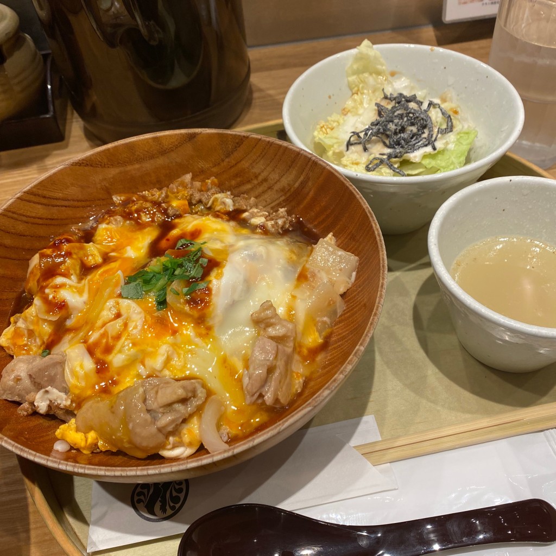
Input: Longest side of the chicken piece at (141, 414) — how long?
[A] 1.5 in [B] 3.3 in [C] 2.2 in [D] 5.0 in
Output: C
Input: need width of the cabbage salad at (392, 124)
[A] 7.0 in [B] 3.4 in [C] 1.6 in [D] 14.4 in
Output: B
Input: the white ceramic salad bowl at (436, 79), width
[A] 1.6 in [B] 2.4 in [C] 3.7 in [D] 5.7 in
Output: D
